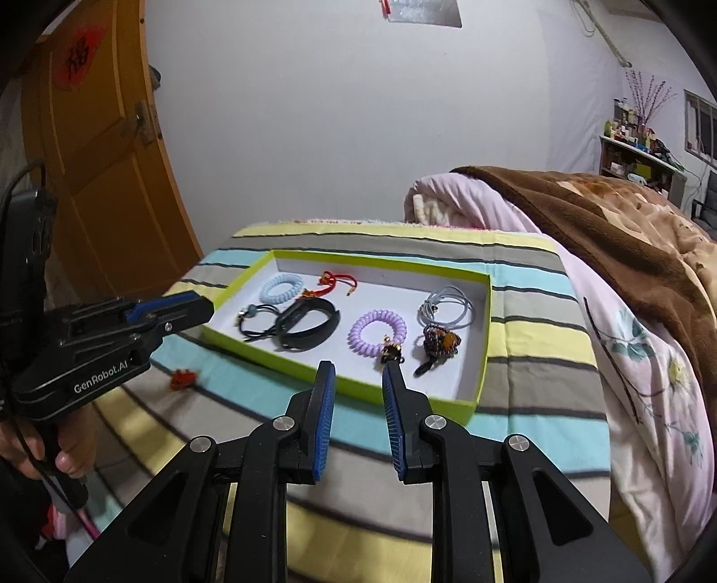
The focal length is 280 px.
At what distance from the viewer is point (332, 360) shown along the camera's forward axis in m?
0.24

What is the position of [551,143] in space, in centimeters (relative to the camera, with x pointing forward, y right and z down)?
(119.6, 122.9, -99.0)

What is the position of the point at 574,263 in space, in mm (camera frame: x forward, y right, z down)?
(345, 358, -62)

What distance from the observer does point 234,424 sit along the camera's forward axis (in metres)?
0.20

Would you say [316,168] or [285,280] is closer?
[285,280]

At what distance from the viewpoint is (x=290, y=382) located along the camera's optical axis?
0.23 metres

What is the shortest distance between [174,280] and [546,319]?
1.31 m

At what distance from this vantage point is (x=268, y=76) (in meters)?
0.87

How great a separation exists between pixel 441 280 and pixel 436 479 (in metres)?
0.24

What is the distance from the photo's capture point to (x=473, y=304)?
264 mm

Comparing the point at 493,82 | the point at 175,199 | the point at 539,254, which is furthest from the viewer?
the point at 493,82

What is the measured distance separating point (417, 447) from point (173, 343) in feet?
1.06

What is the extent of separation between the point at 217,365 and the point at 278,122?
3.859ft

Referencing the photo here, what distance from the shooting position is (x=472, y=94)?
1014mm

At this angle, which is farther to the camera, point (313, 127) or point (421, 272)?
point (313, 127)

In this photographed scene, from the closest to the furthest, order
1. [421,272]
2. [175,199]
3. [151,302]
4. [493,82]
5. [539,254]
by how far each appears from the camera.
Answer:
[151,302] < [421,272] < [539,254] < [175,199] < [493,82]

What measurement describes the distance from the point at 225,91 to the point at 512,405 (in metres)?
1.43

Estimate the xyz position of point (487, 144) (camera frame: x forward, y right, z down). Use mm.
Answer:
(1194, 708, -845)

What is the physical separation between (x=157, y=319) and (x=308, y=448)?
0.12 m

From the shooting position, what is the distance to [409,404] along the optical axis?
89 millimetres

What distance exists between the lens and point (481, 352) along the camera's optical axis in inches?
8.56

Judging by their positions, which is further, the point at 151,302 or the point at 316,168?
the point at 316,168

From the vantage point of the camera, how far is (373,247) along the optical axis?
38.4 centimetres
